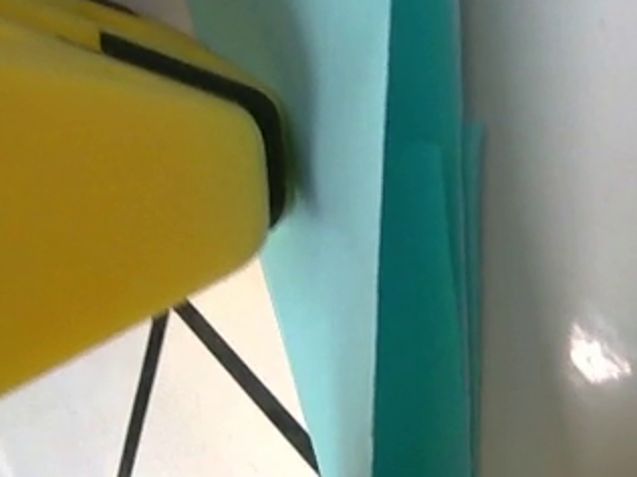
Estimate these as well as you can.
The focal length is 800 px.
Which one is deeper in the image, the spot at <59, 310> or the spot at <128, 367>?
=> the spot at <128, 367>
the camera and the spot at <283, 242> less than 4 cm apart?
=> no
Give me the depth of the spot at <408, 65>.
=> approximately 7.5 cm
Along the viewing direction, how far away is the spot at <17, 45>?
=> approximately 7.0 cm
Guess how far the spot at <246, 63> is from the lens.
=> approximately 9.7 cm
